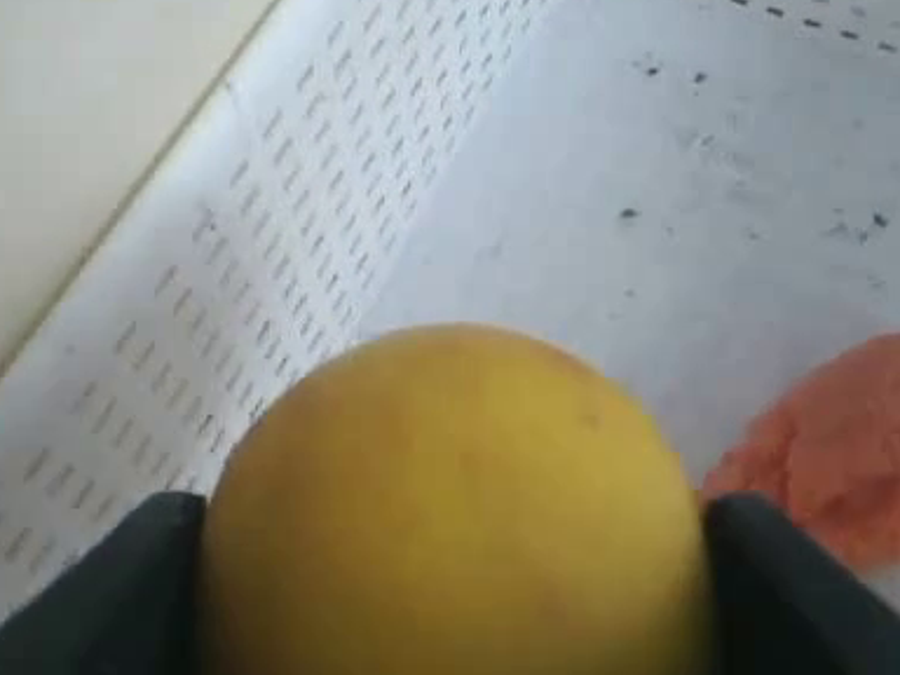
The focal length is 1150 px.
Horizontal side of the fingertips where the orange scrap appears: right
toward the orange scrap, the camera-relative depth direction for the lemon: farther
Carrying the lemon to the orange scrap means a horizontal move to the right in the frame.
